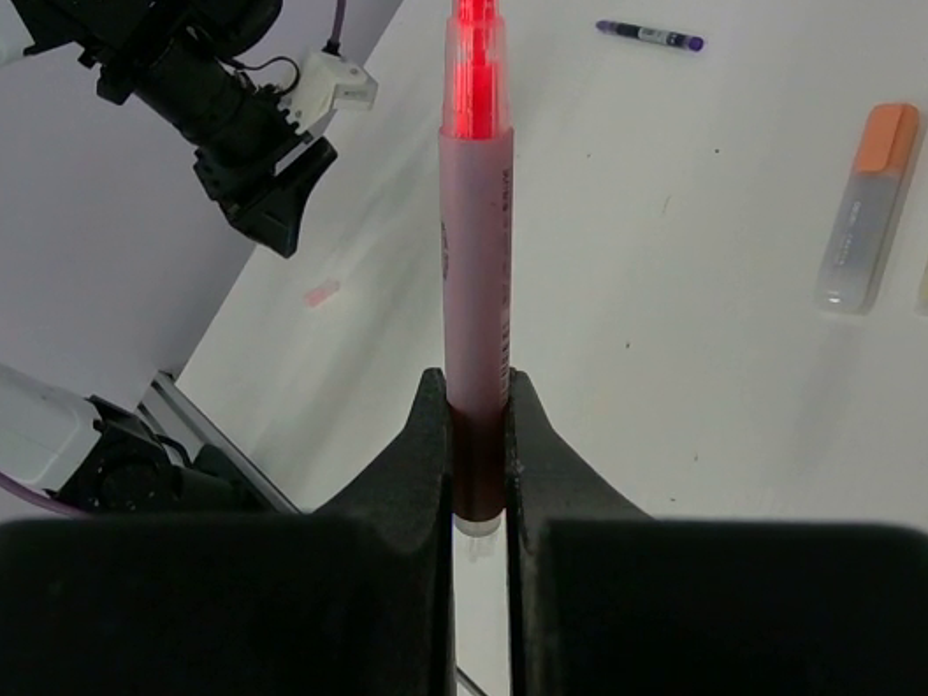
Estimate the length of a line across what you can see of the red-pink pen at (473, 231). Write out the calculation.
True span ≈ 1.0 cm
Opposite edges: (442, 231), (510, 231)
Span in pixels = 510 - 442 = 68 px
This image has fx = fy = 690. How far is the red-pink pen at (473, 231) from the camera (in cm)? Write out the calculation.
Depth = focal length · true span / span in pixels = 690 · 1.0 / 68 = 10.1 cm
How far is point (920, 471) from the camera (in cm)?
28.5
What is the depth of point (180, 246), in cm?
81.1
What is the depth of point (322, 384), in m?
0.592
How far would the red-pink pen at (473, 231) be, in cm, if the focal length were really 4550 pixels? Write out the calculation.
Depth = focal length · true span / span in pixels = 4550 · 1.0 / 68 = 66.9 cm
